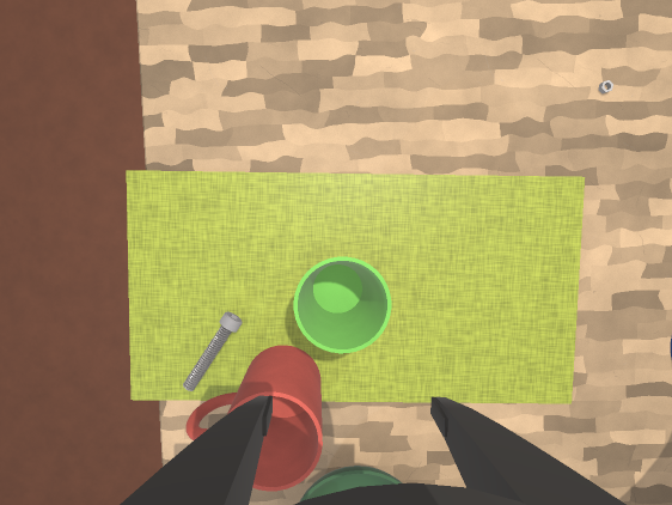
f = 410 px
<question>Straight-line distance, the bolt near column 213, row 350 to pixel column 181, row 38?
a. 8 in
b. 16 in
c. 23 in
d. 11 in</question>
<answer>d.</answer>
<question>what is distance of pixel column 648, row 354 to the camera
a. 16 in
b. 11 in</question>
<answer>a.</answer>
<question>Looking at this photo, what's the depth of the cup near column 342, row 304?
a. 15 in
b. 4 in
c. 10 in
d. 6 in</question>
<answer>a.</answer>
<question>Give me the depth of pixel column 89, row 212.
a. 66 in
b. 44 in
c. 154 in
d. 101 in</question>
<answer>b.</answer>
